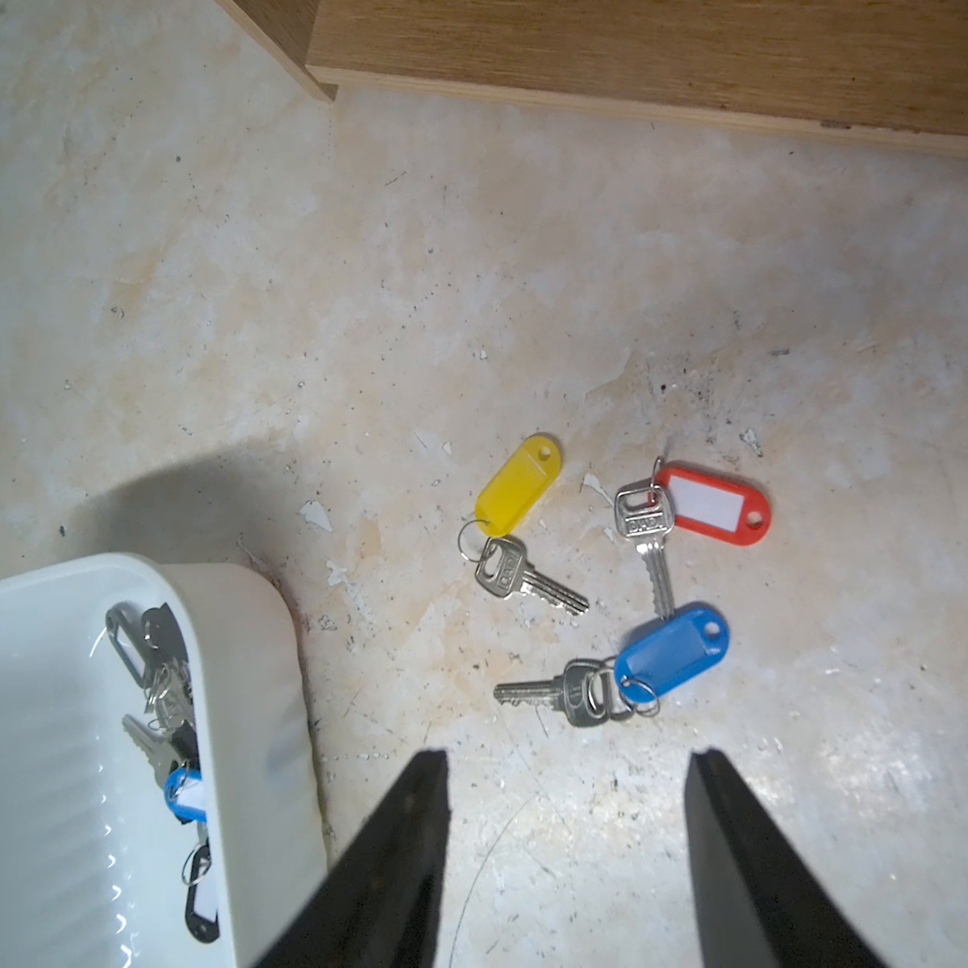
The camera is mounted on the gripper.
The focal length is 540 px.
In the picture, would the yellow-tagged key at pixel x=530, y=472 be moved right or left to get to the blue-tagged key at pixel x=681, y=650? Answer: Right.
Which horizontal direction does the red-tagged key at pixel x=718, y=509 take toward the yellow-tagged key at pixel x=530, y=472 in this image, right or left? Answer: Left.
Image-space vertical direction of the yellow-tagged key at pixel x=530, y=472 relative to the blue-tagged key at pixel x=681, y=650: up or down? Answer: Up.
